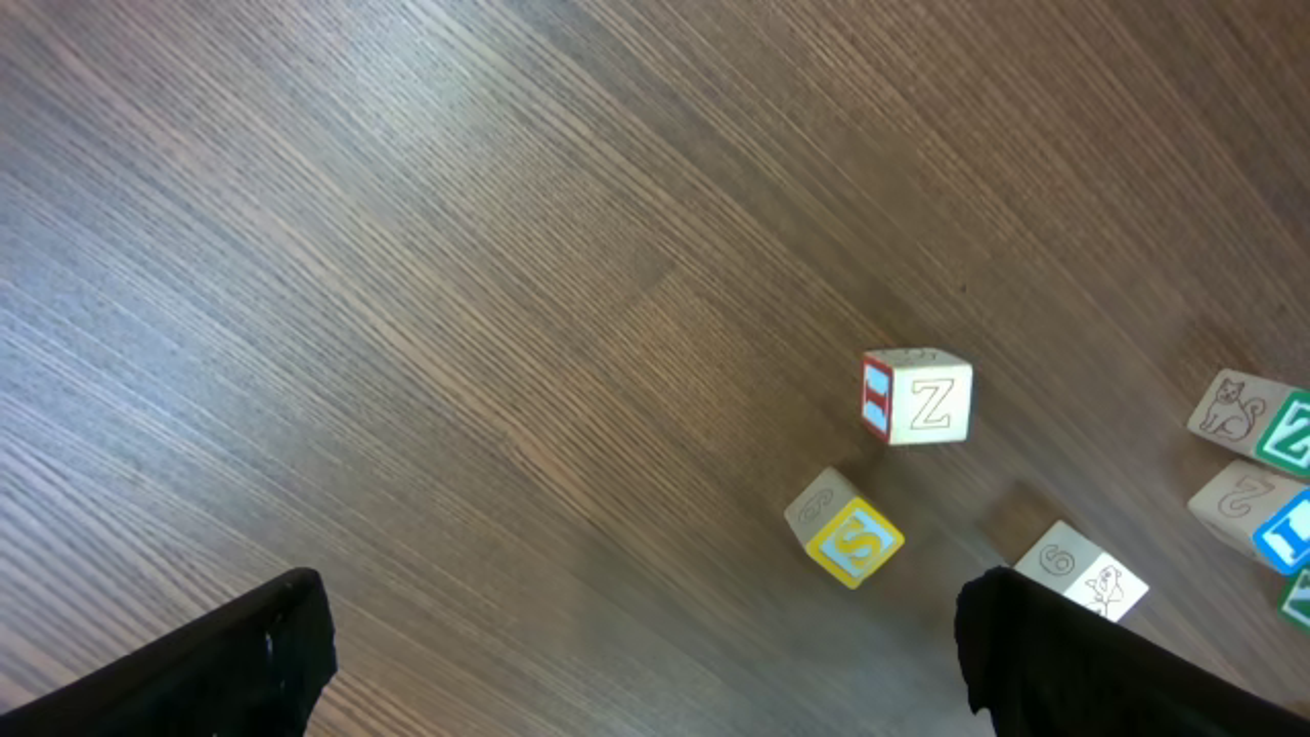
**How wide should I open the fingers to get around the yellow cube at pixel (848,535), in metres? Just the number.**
0.040

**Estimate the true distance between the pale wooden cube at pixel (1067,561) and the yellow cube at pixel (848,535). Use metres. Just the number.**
0.103

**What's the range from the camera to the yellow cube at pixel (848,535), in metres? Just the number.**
0.253

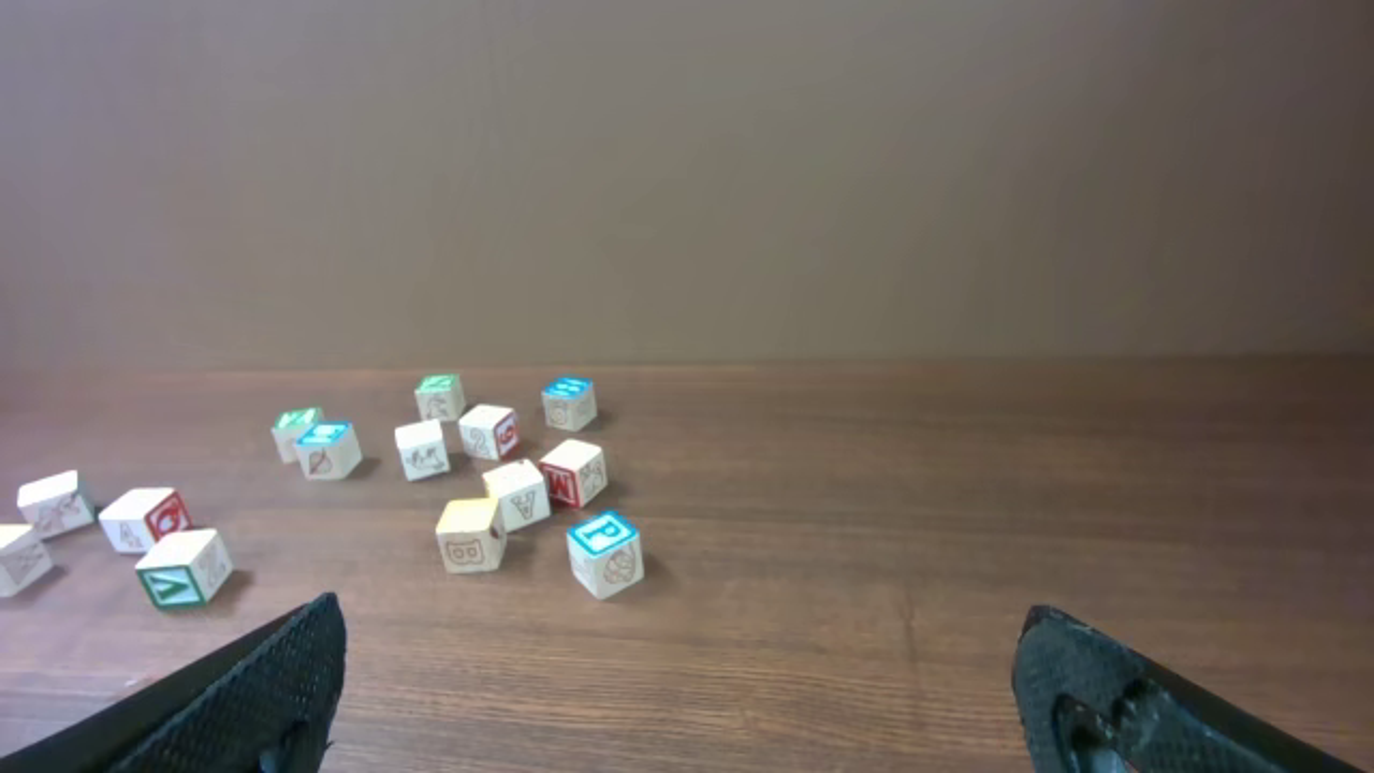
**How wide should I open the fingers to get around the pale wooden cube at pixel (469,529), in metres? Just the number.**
0.036

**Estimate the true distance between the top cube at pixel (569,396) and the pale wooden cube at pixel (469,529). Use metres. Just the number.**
0.164

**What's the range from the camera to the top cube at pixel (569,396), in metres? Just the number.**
0.530

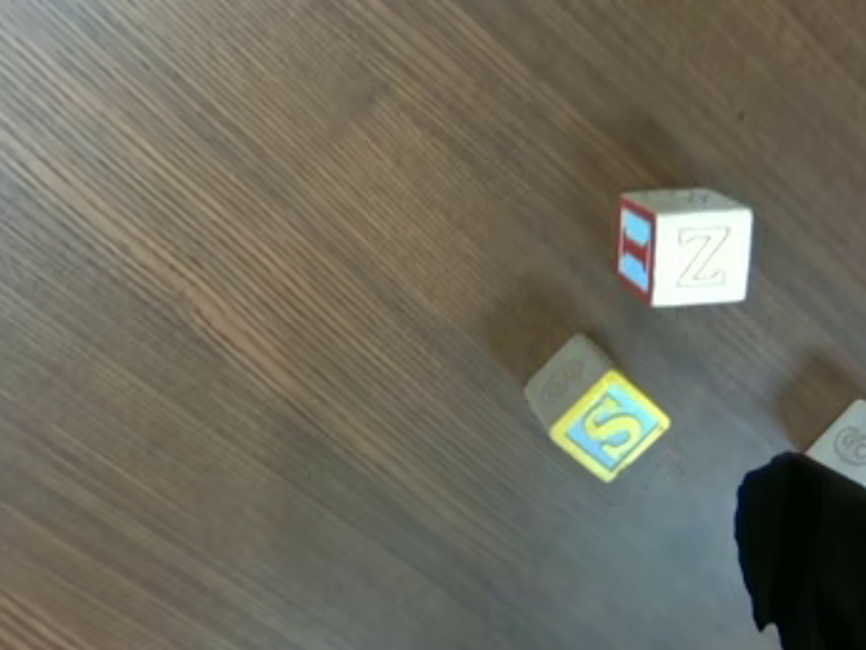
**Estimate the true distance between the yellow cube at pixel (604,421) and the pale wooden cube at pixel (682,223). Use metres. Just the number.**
0.067

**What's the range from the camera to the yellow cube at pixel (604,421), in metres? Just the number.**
0.255

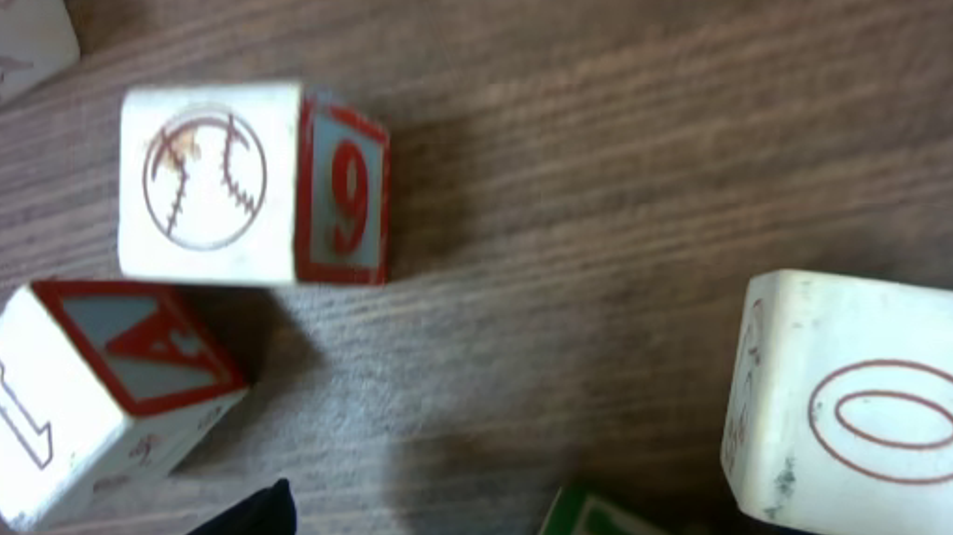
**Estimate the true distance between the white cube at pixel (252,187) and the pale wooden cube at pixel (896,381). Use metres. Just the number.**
0.088

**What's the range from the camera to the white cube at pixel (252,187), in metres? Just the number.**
0.087

